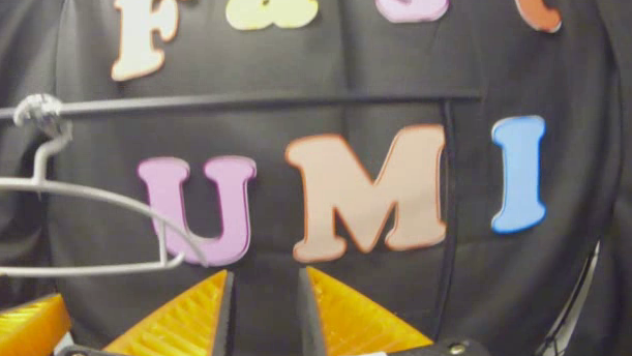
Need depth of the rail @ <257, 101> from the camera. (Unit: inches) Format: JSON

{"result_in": 12.3}

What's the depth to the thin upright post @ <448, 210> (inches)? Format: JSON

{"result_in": 16.4}

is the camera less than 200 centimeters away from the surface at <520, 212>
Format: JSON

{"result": true}

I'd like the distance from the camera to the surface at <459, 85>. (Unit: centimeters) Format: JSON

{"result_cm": 69.8}

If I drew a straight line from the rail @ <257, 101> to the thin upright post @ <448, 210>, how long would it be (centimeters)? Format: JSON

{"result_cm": 28.9}

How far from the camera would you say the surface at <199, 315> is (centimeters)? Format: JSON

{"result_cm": 10.8}

